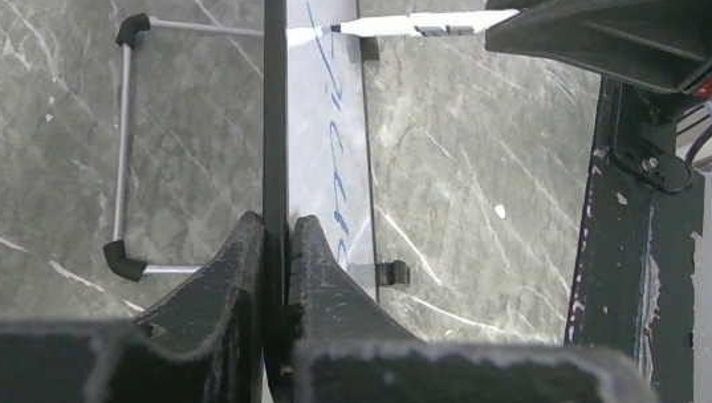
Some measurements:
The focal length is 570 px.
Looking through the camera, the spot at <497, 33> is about 23.3 cm away.
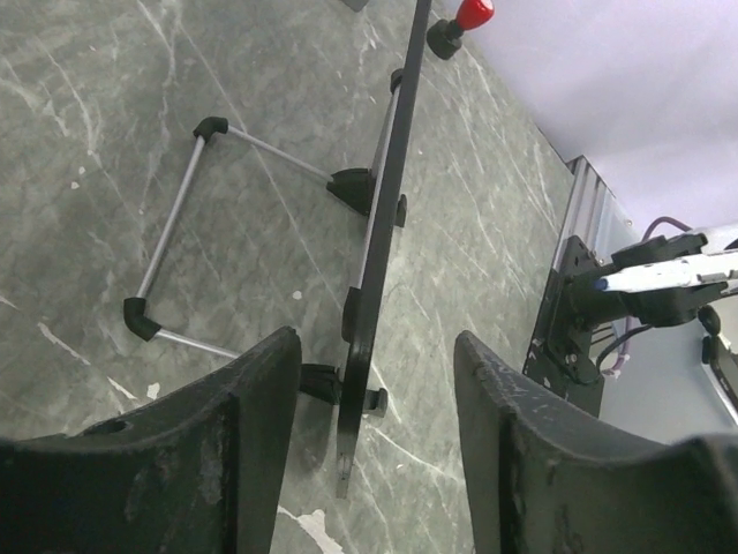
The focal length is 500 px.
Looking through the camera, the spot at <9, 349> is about 24.1 cm away.
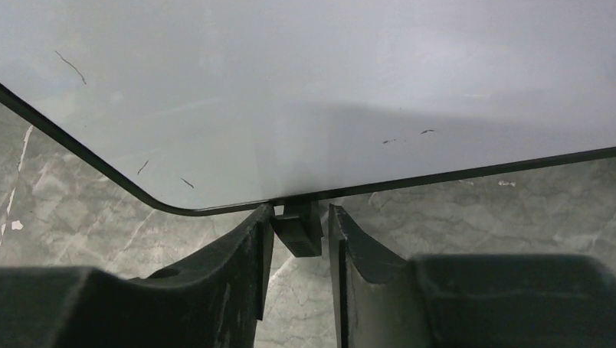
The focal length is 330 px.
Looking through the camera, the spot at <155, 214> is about 18.7 cm away.
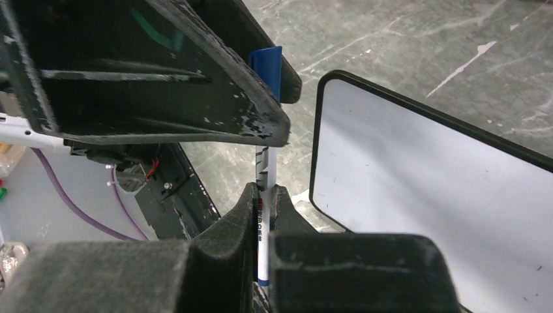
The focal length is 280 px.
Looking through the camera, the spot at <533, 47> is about 32.2 cm away.
